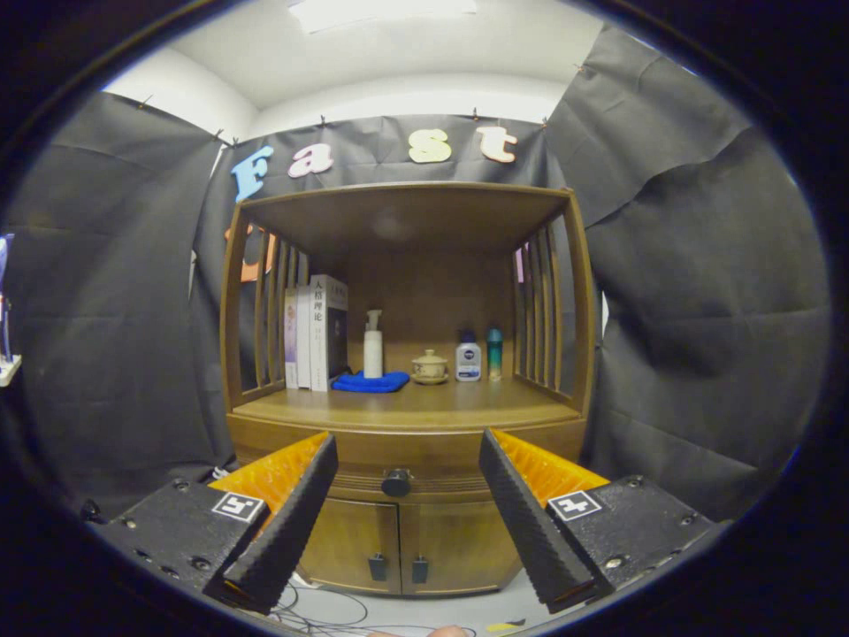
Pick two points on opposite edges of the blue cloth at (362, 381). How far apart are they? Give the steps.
Actual span ≈ 15.0 cm
Opposite edges: (335, 381), (407, 381)
Apparent span = 407 − 335 = 72 px
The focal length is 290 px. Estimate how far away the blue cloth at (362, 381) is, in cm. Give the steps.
Distance from the camera = focal length × actual span ÷ apparent span = 290 × 15.0 ÷ 72 = 60.4 cm
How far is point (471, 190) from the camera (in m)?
0.378
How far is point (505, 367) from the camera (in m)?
0.678
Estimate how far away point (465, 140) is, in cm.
106.9
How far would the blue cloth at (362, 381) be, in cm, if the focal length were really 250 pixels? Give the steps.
Distance from the camera = focal length × actual span ÷ apparent span = 250 × 15.0 ÷ 72 = 52.1 cm
